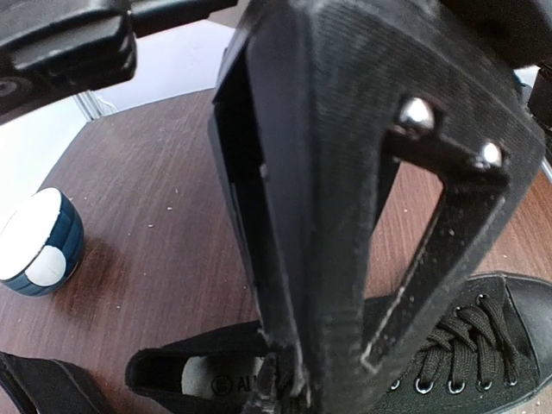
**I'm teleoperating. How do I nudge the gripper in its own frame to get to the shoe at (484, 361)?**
9.1 cm to the right, then 1.6 cm down, then 0.1 cm forward

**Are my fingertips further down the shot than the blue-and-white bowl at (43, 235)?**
yes

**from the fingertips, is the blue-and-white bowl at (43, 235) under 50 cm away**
yes

